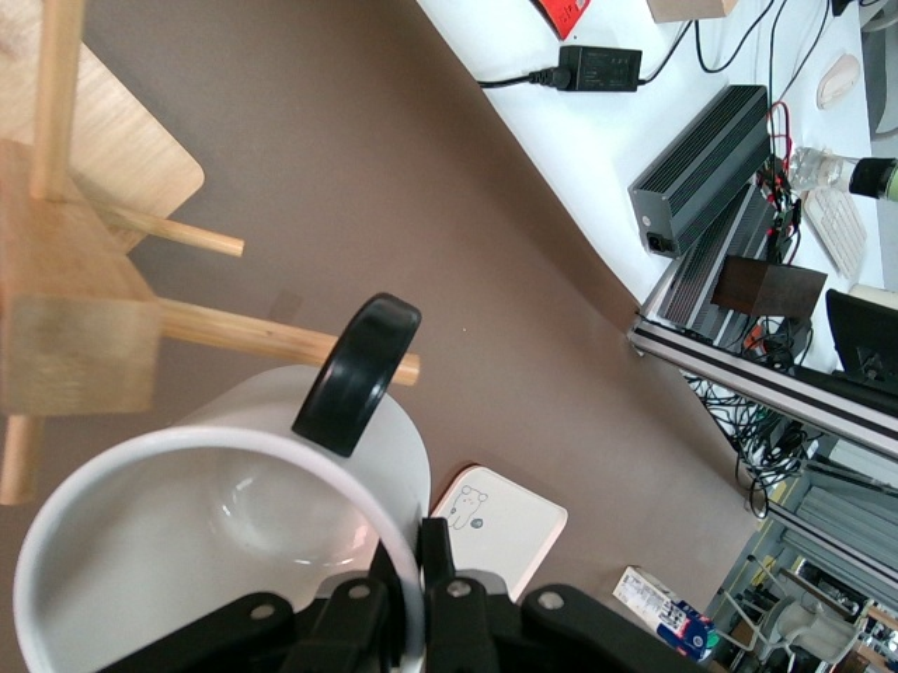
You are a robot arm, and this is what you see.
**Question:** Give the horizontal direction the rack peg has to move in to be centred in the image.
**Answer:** right

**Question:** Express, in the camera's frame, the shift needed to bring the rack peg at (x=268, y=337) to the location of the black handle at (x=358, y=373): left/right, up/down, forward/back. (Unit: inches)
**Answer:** 1.7 right, then 0.4 down, then 2.3 back

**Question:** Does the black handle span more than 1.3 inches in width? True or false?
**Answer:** False.

